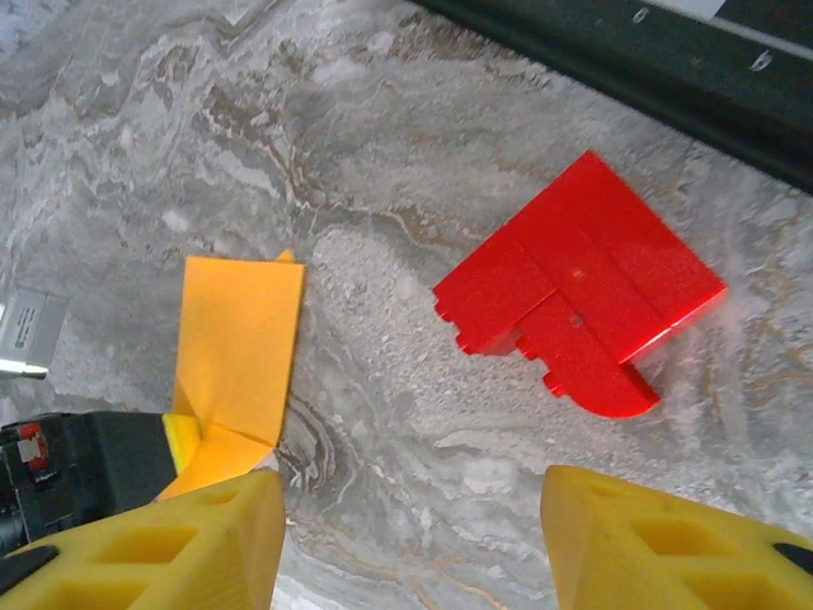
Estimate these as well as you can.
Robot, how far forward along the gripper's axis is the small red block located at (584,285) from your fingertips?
82 mm
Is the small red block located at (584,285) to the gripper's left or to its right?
right
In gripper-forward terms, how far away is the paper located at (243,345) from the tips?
187 mm
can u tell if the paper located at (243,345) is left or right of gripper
left
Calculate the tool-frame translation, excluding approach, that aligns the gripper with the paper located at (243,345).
98 mm left, then 74 mm down
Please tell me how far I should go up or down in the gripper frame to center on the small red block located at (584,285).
8 mm up
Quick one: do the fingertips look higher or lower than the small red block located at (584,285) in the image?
lower
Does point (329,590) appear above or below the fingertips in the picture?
below
